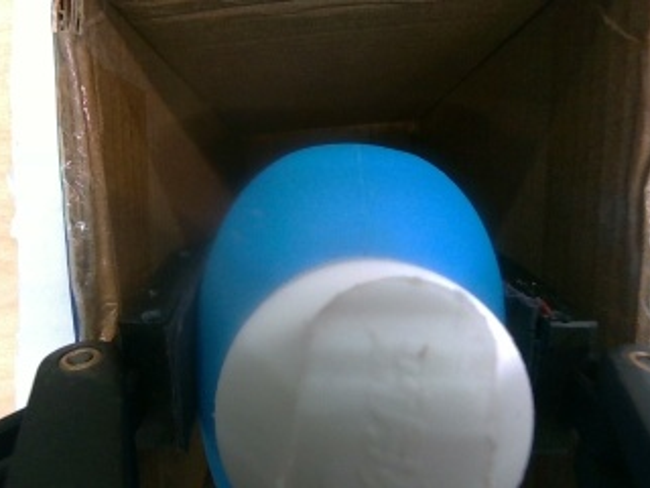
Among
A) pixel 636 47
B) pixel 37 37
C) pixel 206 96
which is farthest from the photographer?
pixel 37 37

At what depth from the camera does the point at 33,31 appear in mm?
235

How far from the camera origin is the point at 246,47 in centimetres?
9.5

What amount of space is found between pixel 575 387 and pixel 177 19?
0.299ft

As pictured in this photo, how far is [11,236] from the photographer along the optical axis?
24.9 centimetres

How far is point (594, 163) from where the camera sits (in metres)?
0.076

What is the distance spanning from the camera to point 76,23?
7.1cm

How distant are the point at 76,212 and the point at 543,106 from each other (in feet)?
0.287

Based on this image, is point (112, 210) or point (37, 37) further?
point (37, 37)

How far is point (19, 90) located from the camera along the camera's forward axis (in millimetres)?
237

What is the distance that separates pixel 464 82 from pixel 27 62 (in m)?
0.235

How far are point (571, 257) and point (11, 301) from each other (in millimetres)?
292

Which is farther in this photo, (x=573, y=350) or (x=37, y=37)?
(x=37, y=37)

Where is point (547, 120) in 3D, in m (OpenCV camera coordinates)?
(0.043, -0.024, 0.089)

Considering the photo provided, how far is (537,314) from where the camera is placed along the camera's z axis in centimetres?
7.4

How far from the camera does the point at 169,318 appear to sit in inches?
2.66

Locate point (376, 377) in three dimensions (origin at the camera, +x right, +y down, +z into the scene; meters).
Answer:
(0.006, 0.017, 0.057)

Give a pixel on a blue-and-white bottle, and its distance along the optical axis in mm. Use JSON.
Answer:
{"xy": [358, 336], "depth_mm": 58}
